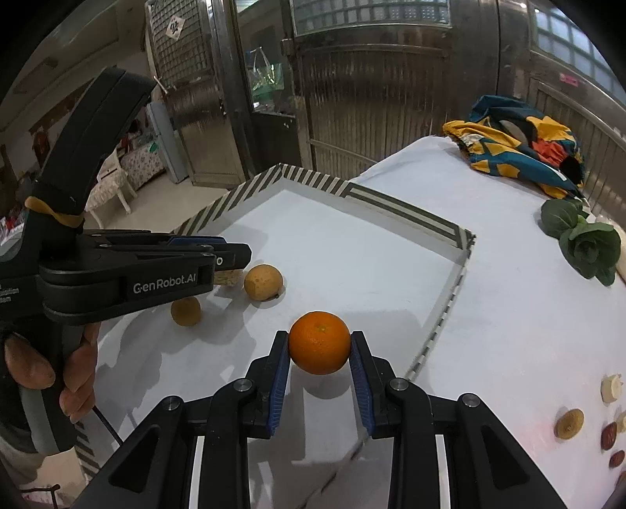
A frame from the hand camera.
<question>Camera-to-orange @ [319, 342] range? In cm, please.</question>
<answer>10.6 cm</answer>
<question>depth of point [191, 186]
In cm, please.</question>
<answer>212.2 cm</answer>
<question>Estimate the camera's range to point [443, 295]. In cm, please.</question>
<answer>16.9 cm</answer>
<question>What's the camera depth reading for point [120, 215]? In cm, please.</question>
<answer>206.4 cm</answer>
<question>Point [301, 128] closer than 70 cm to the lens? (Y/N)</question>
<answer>N</answer>
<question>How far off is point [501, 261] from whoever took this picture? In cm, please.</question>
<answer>18.5 cm</answer>
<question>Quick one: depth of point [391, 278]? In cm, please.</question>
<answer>18.3 cm</answer>
